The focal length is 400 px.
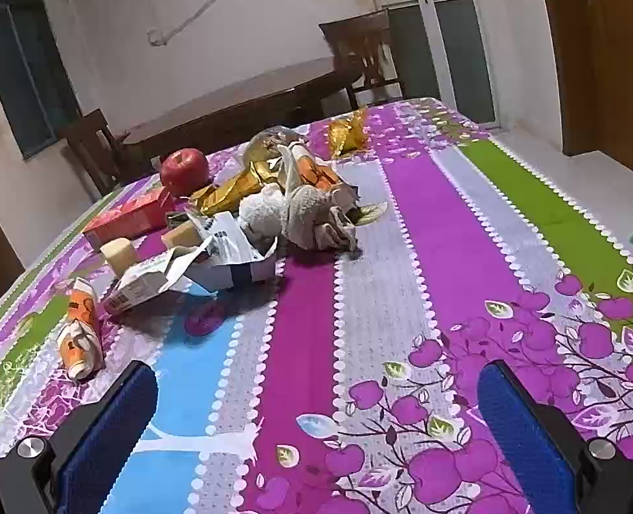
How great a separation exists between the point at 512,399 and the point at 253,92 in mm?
1615

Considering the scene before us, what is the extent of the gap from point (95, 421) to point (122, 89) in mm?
2811

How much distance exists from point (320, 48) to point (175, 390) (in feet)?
7.973

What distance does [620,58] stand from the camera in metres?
1.361

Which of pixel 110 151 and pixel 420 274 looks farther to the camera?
pixel 110 151

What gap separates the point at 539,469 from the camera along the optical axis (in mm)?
68

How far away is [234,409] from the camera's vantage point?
0.683 feet

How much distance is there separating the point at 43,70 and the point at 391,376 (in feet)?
8.783

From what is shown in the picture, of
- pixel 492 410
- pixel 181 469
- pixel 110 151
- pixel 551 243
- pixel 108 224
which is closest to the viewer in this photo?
pixel 492 410

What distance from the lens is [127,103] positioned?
2346mm

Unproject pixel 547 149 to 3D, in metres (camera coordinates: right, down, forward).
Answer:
(1.427, -0.654, 2.090)

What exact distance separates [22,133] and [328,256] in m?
2.116

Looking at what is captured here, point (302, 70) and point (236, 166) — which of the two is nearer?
point (236, 166)

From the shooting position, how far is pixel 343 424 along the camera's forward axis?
0.593 feet

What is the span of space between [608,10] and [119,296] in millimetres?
2271

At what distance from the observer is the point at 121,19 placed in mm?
2037

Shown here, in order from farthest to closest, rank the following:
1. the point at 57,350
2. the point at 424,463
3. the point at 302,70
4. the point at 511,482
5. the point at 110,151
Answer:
the point at 110,151, the point at 302,70, the point at 57,350, the point at 424,463, the point at 511,482

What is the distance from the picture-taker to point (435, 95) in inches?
97.43

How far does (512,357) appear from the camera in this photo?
0.591 feet

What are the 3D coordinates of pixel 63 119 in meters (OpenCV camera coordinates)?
(-1.604, -0.860, 2.026)

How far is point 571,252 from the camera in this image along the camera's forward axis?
8.92 inches

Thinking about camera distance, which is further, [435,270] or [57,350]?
[57,350]

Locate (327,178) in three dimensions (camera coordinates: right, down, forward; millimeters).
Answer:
(10, -73, 364)
